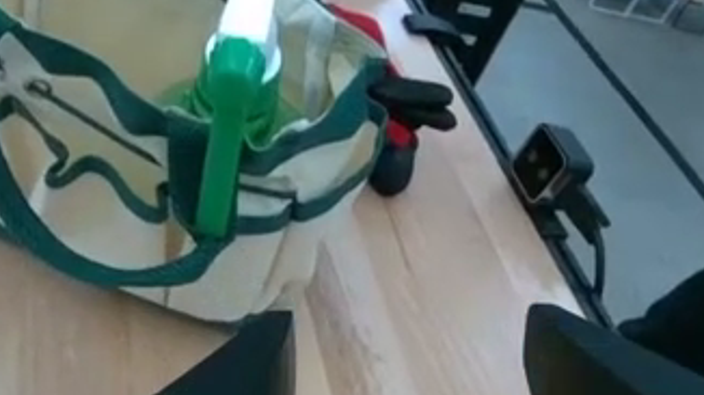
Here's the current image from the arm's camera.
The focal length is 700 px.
how far should the hand go to the side and up or down to be in front of the beige gardening bag @ (63, 18)
A: left 15.3 centimetres, up 2.6 centimetres
B: left 15.3 centimetres, down 2.6 centimetres
C: right 15.3 centimetres, up 2.6 centimetres
D: right 15.3 centimetres, down 2.6 centimetres
A
How far ahead, along the approach direction, is the beige gardening bag @ (63, 18) from the gripper fingers?
A: 27.1 centimetres
B: 6.3 centimetres
C: 13.0 centimetres
A
